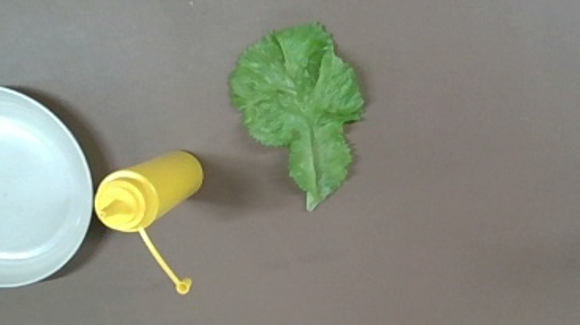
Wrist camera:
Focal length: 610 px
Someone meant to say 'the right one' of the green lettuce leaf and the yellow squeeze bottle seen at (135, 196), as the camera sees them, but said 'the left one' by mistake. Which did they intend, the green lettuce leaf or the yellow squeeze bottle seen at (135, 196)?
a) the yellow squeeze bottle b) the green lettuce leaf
b
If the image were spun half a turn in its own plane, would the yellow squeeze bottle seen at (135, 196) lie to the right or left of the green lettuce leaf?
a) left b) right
b
